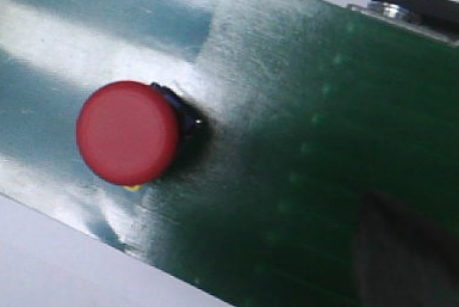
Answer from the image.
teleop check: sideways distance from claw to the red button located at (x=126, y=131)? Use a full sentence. The left/right displacement of the red button located at (x=126, y=131) relative to the tool tip is 12 mm to the left.
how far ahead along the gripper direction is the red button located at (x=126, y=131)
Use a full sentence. Only counting the approach direction, the red button located at (x=126, y=131) is forward of the fingertip plane by 64 mm.
